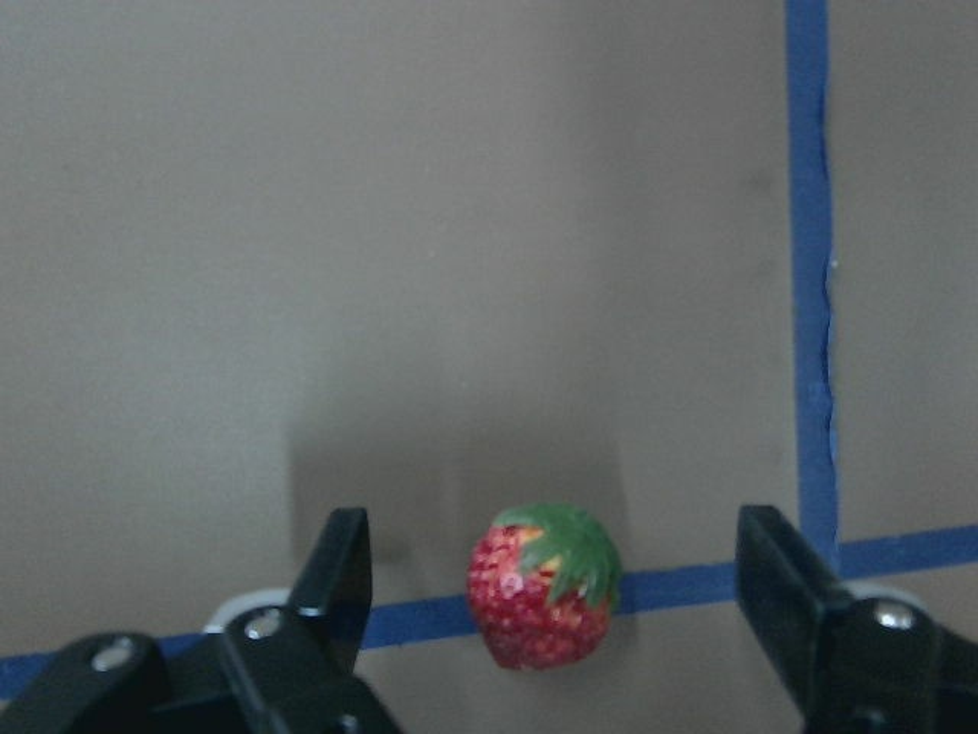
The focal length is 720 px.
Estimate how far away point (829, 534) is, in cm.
16.9
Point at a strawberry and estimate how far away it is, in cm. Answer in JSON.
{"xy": [544, 569], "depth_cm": 13.7}
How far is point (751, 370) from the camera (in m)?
0.162
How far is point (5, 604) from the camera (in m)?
0.151
